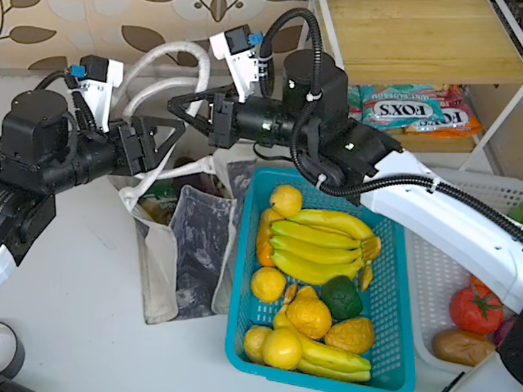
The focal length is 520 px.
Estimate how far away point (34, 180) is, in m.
0.539
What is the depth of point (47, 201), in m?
0.532
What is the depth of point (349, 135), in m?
0.604
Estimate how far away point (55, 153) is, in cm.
54.9
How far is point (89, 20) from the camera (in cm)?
114.6
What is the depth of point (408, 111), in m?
0.880
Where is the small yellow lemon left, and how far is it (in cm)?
(268, 285), 85.6 cm
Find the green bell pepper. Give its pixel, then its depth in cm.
(341, 293), 83.3 cm
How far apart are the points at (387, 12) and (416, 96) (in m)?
0.157
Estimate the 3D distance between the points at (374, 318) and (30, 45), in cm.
89.2
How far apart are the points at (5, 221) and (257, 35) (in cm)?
35.6
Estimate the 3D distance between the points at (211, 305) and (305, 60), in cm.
45.4
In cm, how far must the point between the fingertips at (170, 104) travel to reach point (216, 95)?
7.9
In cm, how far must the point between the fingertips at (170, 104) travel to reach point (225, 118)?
10.3
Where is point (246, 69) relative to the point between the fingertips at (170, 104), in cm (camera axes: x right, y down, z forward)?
9.5, -4.0, -5.5
